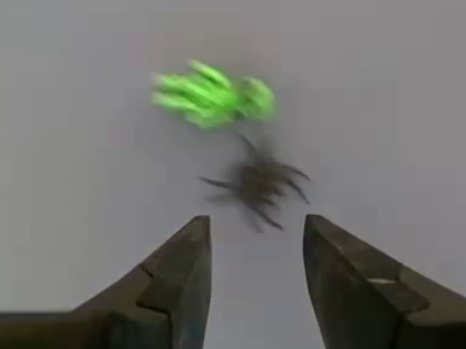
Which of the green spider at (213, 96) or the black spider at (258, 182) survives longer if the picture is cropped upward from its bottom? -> the green spider
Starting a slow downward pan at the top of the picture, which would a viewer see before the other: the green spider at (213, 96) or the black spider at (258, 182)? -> the green spider
